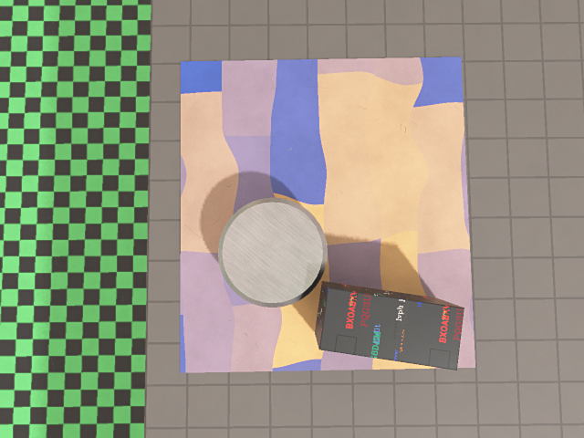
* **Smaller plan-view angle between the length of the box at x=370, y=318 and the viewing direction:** 83 degrees
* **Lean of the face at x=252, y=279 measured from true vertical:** 90 degrees
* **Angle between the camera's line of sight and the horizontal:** 86 degrees
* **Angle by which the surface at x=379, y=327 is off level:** 0 degrees
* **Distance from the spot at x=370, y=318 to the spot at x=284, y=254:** 8 centimetres
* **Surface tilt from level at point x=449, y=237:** 0 degrees
